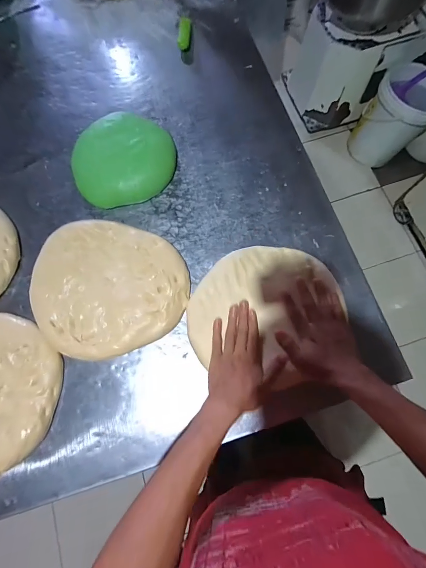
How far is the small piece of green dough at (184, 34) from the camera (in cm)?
69.0
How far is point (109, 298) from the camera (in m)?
0.522
